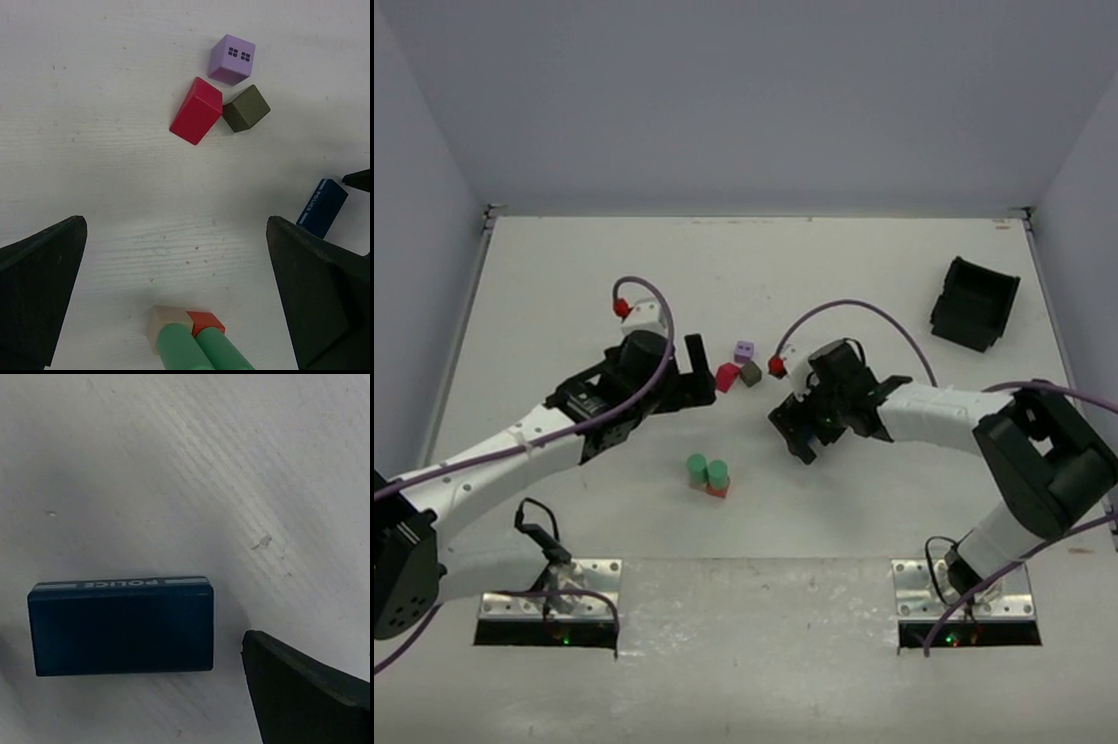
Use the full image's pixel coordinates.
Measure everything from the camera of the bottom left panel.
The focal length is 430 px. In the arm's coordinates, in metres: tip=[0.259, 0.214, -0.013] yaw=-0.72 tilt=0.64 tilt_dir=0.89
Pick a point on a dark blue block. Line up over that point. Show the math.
Dark blue block: at (122, 626)
Going straight down, the gripper lands at: (118, 630)
Offset right in the image ≈ 0.002 m
Offset up in the image ≈ 0.006 m
Image right, in the arm's axes = (cos(yaw), sin(yaw)) = (cos(-0.72), sin(-0.72)) = (0.752, -0.659)
Image up, in the arm's axes = (-sin(yaw), cos(yaw)) = (0.659, 0.752)
Move = offset right × image right + offset up × image up = 0.002 × (0.752, -0.659) + 0.006 × (0.659, 0.752) = (0.005, 0.003) m
New position = tip + move = (0.259, 0.214) + (0.005, 0.003) = (0.264, 0.217) m
Length of the move = √(0.005² + 0.003²) = 0.006 m
Lined up to begin with (within 0.02 m)? 0.006 < 0.02, so yes
